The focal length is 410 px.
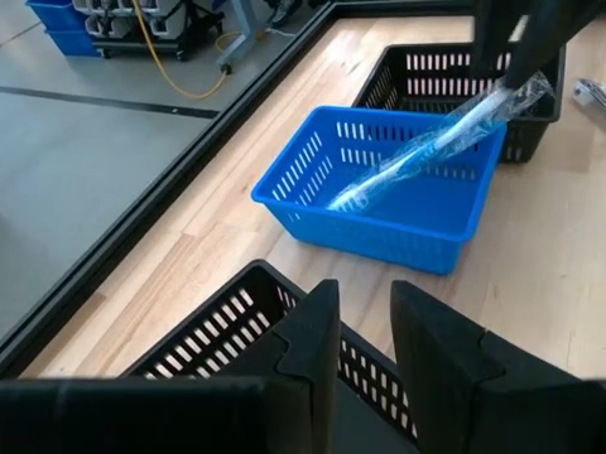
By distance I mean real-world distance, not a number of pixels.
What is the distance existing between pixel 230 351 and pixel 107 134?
243.1cm

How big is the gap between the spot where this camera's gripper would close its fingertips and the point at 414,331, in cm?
2.7

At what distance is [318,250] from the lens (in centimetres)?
31.4

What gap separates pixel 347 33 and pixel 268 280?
1.403ft

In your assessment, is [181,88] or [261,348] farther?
[181,88]

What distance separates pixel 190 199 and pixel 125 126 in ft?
7.344

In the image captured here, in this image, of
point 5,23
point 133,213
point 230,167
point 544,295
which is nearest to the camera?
point 544,295

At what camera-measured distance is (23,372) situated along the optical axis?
309 mm

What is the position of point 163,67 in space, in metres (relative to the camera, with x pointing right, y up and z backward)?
(-0.927, 1.066, -2.792)

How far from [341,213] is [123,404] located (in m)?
0.226

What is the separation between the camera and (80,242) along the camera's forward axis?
178.3 centimetres

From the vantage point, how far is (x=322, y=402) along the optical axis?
0.074 metres

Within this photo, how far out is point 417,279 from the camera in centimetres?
27.4

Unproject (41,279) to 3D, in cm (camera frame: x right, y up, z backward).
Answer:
(-104.9, -21.1, -169.7)

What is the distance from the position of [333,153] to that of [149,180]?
5.803 ft

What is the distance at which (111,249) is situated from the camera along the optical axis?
1.173ft

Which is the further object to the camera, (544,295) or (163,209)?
(163,209)

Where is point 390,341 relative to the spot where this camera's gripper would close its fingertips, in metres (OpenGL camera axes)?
(0.037, -0.051, -0.141)

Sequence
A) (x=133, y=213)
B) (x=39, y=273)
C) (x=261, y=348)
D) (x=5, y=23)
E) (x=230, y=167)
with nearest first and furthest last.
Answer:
(x=261, y=348) < (x=133, y=213) < (x=230, y=167) < (x=39, y=273) < (x=5, y=23)

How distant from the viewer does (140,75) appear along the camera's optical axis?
9.256 ft

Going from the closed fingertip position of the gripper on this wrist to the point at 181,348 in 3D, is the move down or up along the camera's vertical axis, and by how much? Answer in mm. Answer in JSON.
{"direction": "down", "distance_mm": 50}

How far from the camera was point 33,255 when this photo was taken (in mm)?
1816

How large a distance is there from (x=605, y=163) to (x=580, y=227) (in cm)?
7.1

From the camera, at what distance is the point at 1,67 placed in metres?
3.547

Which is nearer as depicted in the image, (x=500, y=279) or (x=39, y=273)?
(x=500, y=279)

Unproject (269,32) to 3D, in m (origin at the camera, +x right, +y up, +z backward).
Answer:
(-0.220, 1.303, -2.754)

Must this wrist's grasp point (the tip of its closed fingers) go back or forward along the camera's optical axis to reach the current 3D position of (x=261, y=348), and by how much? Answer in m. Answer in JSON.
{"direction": "back", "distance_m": 0.039}
